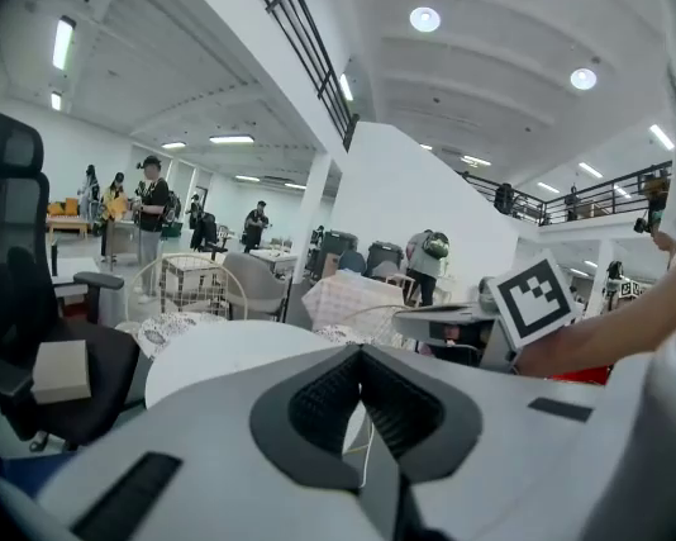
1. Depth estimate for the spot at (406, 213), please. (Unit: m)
3.496 m
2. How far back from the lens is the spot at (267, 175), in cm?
549.2 cm
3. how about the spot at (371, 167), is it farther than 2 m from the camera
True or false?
true
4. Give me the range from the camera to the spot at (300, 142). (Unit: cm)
336.9 cm
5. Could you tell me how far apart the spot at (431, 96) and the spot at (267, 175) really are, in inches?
222.9 in
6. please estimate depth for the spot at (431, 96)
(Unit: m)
4.012 m
